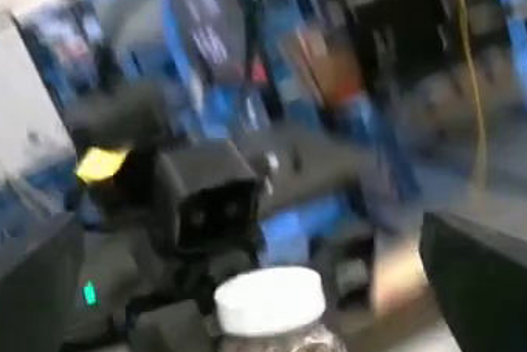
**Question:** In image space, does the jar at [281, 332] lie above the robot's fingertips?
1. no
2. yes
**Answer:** 1. no

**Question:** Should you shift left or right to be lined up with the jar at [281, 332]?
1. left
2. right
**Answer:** 2. right

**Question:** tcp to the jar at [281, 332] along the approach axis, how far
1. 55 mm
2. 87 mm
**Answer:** 1. 55 mm

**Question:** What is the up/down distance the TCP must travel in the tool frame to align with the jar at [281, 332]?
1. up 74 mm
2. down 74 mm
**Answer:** 2. down 74 mm

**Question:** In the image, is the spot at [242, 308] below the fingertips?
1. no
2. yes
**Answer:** 2. yes

